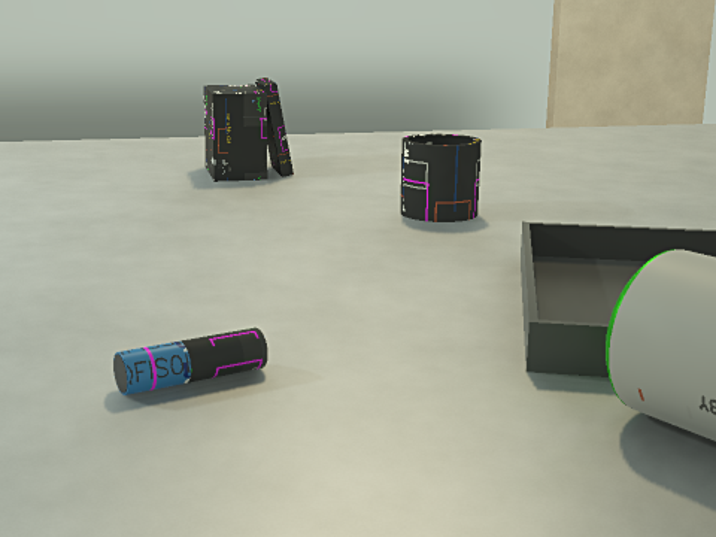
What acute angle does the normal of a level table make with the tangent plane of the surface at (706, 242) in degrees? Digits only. 0
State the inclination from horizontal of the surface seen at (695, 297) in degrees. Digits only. 41
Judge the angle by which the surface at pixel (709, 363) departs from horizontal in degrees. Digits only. 79
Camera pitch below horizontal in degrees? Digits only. 16
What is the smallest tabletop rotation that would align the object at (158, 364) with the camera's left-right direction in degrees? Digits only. 32
